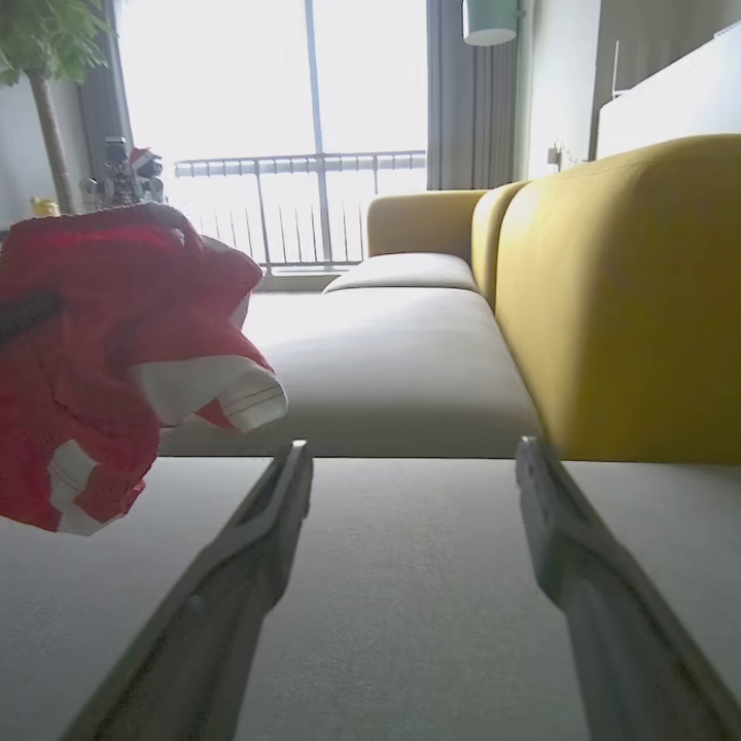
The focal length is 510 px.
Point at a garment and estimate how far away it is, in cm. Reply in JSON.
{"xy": [142, 358], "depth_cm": 24.1}
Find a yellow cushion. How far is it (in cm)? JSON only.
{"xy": [691, 253], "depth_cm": 52.7}
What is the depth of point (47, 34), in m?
2.708
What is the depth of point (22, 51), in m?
2.701
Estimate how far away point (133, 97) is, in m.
3.638
